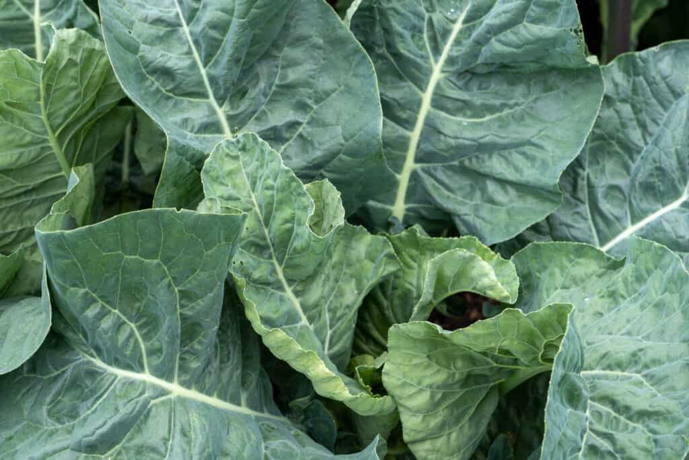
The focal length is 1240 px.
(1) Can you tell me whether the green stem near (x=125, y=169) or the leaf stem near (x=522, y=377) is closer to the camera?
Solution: The leaf stem
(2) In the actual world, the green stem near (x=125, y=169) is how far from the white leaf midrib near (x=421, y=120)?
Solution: 25.8 cm
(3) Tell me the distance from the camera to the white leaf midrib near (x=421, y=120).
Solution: 96.6 cm
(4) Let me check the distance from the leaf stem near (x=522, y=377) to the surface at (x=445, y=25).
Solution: 27.0 cm
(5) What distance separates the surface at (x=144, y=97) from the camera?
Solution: 86.1 cm
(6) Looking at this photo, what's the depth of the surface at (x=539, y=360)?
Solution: 85.3 cm
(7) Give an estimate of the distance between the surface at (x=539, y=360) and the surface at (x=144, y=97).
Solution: 32.9 cm
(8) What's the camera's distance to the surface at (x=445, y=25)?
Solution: 93.5 cm
